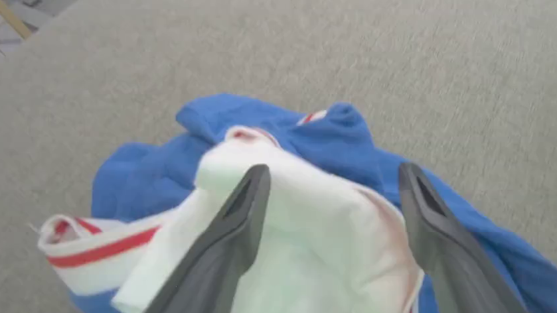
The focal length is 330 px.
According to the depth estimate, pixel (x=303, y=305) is 117 millimeters from the camera.
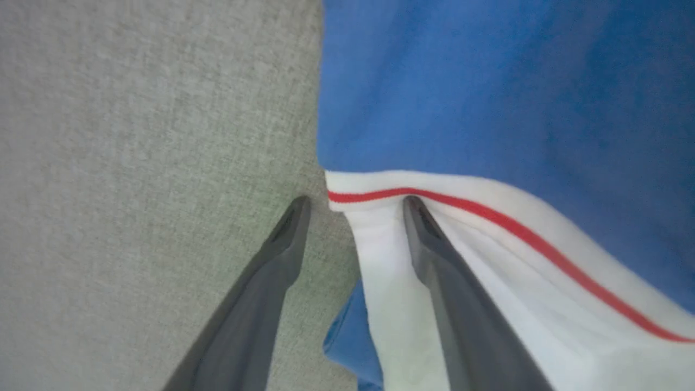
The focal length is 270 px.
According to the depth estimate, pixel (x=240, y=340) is 56 millimeters from the camera.
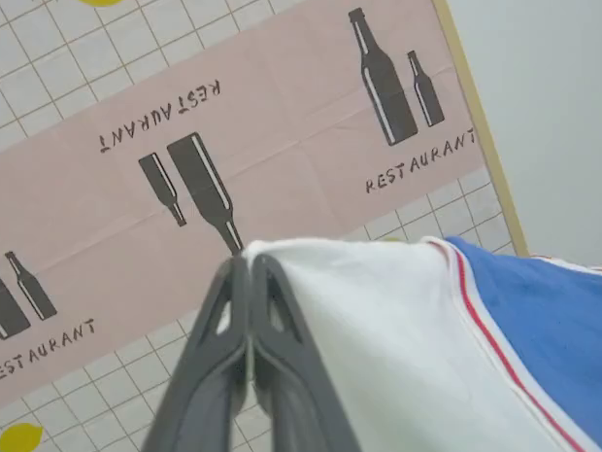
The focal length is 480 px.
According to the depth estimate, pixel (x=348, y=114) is 651 millimeters from the camera.
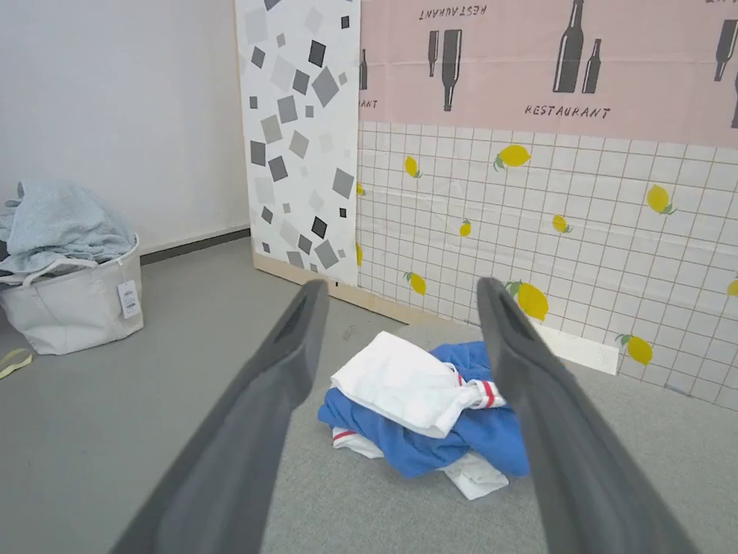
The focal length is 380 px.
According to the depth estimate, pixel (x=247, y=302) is 1388 millimeters from the camera.
